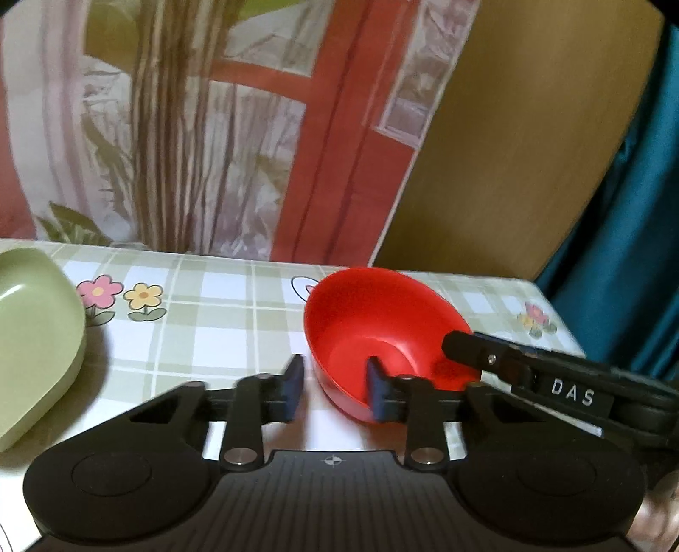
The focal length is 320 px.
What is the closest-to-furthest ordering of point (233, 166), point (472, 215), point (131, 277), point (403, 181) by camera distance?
point (131, 277), point (233, 166), point (403, 181), point (472, 215)

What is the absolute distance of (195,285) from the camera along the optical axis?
0.769 ft

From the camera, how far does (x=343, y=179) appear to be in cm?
27.5

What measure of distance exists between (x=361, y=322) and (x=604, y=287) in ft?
1.339

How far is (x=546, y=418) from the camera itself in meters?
0.065

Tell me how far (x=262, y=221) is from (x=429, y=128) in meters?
0.192

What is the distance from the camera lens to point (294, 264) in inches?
12.02

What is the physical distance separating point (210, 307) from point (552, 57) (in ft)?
1.450

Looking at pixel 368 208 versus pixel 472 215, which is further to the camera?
pixel 472 215

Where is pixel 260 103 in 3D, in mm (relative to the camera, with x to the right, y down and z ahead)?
(-57, -142, 213)

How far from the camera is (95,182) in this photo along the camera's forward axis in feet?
0.733

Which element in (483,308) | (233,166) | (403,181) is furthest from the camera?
(483,308)

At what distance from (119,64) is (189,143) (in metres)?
0.097

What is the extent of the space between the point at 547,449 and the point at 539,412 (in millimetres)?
19

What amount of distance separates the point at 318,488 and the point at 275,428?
0.130 m

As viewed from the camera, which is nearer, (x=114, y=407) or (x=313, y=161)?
(x=114, y=407)

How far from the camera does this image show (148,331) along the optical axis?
0.617 feet

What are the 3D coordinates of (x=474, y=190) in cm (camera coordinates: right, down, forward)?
(17.0, -11.5, 34.6)

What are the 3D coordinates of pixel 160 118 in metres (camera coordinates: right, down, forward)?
(-0.139, -0.134, 0.201)

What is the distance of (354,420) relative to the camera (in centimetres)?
18.7

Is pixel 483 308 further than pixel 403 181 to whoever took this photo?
Yes

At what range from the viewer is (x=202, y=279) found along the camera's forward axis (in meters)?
0.242

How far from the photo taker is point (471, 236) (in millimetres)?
392
